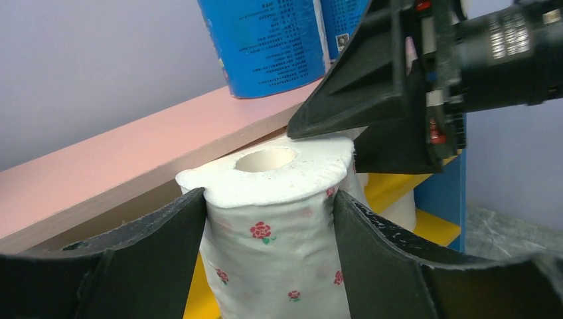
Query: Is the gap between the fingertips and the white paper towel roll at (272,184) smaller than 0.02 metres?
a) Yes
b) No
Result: a
